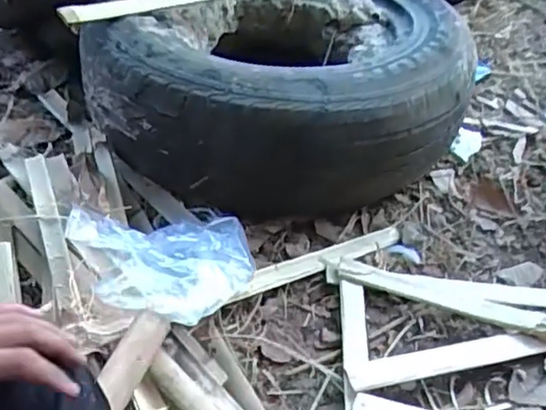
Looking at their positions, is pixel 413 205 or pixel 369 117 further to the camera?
pixel 413 205

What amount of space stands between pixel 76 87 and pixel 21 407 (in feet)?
2.56

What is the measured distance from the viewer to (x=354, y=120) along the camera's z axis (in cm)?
75.2

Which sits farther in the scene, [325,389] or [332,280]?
[332,280]

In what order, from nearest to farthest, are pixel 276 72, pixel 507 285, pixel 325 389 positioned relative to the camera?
pixel 325 389, pixel 276 72, pixel 507 285

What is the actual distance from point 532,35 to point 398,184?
0.73m

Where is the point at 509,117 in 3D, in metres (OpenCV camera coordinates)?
(0.414, -0.153, 1.118)

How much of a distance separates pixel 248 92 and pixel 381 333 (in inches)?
12.83

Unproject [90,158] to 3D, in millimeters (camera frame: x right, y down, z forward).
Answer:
(-253, -65, 851)

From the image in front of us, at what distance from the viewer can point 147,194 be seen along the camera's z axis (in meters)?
0.86

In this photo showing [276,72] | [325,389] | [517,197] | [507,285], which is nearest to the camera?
[325,389]

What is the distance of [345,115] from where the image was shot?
0.74m

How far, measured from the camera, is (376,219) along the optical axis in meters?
0.87

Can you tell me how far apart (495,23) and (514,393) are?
3.152ft

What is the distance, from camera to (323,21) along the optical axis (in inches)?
40.91

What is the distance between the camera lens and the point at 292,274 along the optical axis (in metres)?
0.77

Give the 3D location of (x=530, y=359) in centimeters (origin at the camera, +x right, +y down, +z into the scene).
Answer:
(29.9, 18.0, 73.5)

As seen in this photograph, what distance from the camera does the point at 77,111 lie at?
98.2cm

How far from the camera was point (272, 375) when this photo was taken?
69.1 cm

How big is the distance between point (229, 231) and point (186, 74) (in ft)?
0.64

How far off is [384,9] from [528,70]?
1.360 ft

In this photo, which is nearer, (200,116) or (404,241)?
(200,116)

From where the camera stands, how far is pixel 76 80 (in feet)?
3.56
